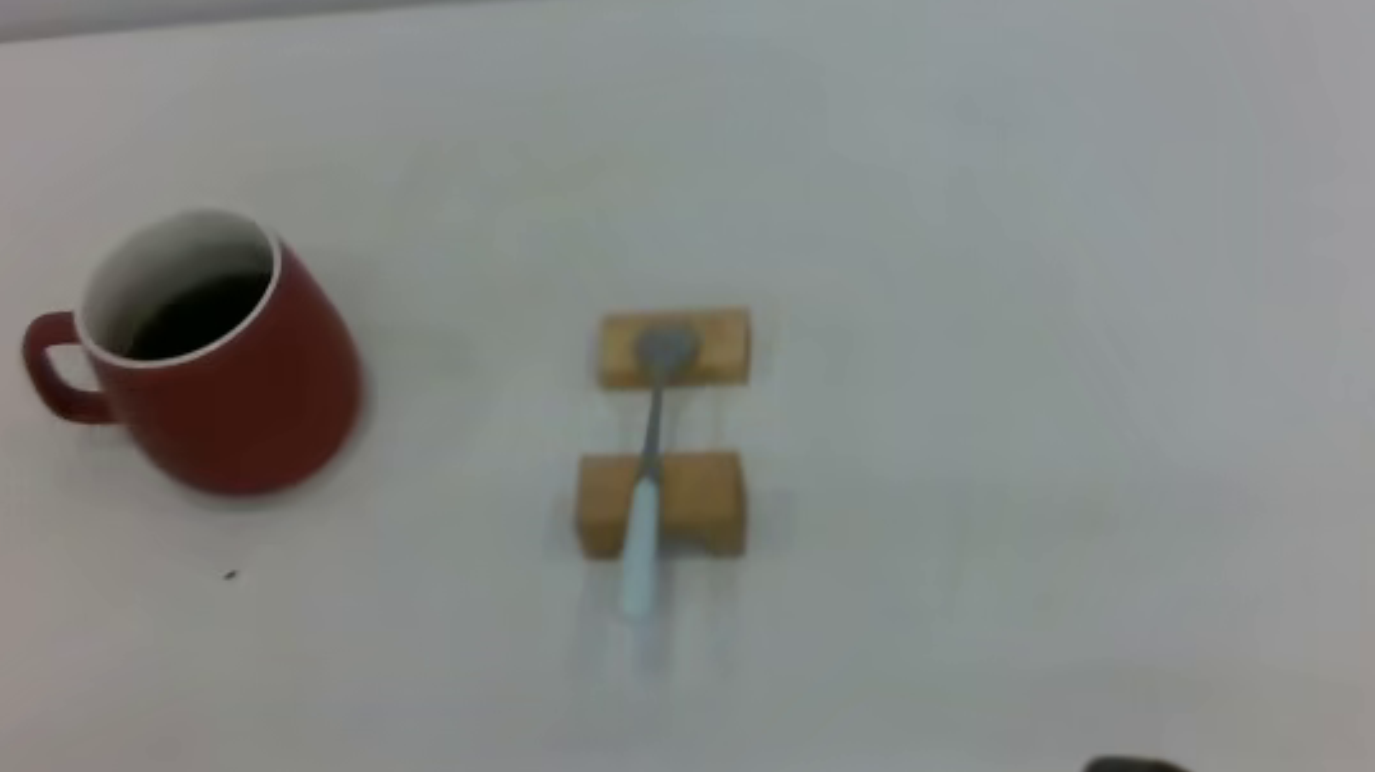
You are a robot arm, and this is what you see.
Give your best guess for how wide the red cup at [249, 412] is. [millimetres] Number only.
115

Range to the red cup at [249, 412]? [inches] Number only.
23.8

